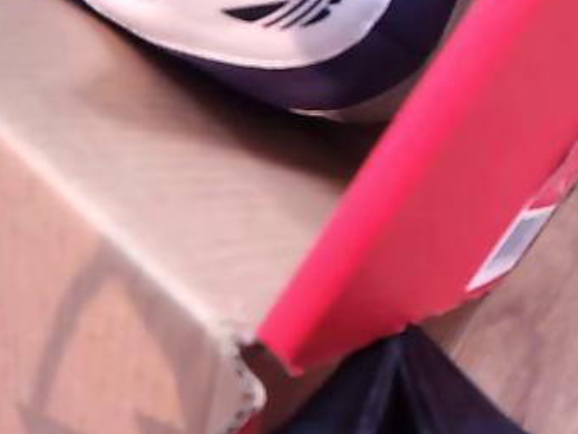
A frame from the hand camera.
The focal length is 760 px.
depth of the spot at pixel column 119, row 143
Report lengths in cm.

12.1 centimetres.

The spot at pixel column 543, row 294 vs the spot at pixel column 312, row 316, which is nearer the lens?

The spot at pixel column 312, row 316.

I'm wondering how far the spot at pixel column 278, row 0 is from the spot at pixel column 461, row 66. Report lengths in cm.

5.4 centimetres.

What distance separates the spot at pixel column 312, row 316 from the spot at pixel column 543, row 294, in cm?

11.6 centimetres.

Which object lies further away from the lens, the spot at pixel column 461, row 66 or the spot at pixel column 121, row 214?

The spot at pixel column 121, row 214.

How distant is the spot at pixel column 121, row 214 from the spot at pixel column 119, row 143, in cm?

2.0 centimetres.

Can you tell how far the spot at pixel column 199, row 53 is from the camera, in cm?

13.7 centimetres.

